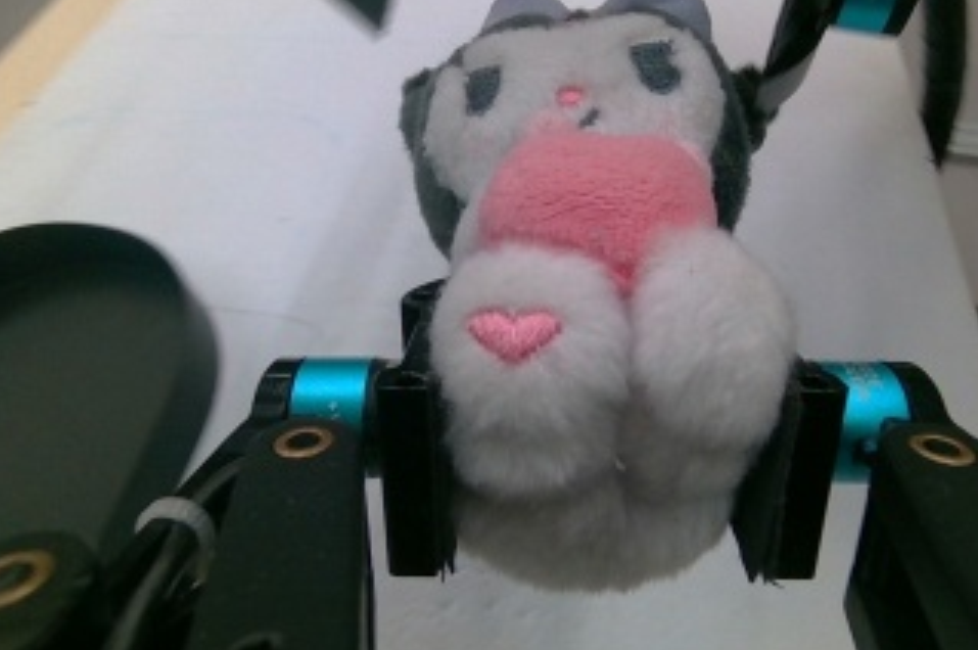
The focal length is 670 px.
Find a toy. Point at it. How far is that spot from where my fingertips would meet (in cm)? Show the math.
Where the fingertips would meet: pixel (572, 344), depth: about 11.4 cm
Toy: pixel (611, 332), depth: about 7.2 cm
Forward = object depth - fingertip depth = 7.2 - 11.4 = -4.2 cm
Right of the fingertips: about 0.1 cm
Down from the fingertips: about -0.4 cm
Distance = sqrt(forward^2 + right^2 + down^2) = sqrt((-4.2)^2 + 0.1^2 + (-0.4)^2) = 4.2 cm
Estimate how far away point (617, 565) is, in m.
0.081
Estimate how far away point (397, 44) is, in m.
0.407
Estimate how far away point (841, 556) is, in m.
0.225
